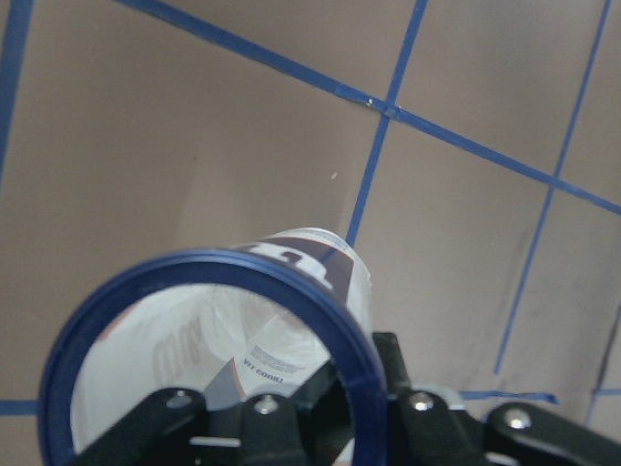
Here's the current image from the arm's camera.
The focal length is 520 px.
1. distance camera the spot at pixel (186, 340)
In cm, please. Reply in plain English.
The spot at pixel (186, 340) sits about 19.1 centimetres away.
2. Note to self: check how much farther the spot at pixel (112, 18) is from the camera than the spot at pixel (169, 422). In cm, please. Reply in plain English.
The spot at pixel (112, 18) is farther by 18.2 centimetres.
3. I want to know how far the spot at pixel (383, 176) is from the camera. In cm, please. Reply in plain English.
Estimated at 41.0 centimetres.
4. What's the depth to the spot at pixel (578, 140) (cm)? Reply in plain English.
Somewhere near 53.6 centimetres.
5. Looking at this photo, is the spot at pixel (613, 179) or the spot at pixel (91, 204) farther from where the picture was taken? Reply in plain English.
The spot at pixel (613, 179) is further.
